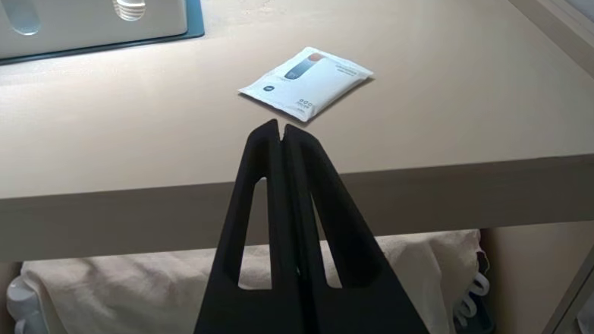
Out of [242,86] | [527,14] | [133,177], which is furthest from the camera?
[527,14]

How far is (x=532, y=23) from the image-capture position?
66.8cm

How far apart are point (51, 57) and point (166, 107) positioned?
227mm

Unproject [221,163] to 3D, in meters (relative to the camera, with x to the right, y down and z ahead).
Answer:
(-0.074, -0.003, 0.470)

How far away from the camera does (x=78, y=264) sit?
0.76 m

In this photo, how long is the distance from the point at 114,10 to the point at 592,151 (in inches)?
21.98

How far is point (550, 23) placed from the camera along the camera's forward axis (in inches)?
25.19

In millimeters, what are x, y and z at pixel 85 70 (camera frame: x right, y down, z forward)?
(-275, -126, 610)

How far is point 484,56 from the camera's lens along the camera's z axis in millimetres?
609

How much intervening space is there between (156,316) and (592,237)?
60.6 cm

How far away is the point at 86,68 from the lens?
61.3 centimetres

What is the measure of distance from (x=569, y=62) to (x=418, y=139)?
0.23 metres

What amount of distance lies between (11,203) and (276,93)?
0.29 metres

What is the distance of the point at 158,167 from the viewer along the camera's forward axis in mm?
467

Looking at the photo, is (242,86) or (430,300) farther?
(430,300)

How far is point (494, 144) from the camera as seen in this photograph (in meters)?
0.49

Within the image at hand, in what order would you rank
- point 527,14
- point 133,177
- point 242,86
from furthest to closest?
point 527,14
point 242,86
point 133,177

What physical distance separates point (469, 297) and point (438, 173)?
444 mm

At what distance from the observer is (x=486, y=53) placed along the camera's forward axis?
24.19 inches

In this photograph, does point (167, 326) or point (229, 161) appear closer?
point (229, 161)

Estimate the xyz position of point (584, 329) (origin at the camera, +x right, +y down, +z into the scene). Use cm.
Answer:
(47.1, 26.9, 88.0)

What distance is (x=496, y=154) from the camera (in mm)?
475

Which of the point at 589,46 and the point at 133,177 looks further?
the point at 589,46
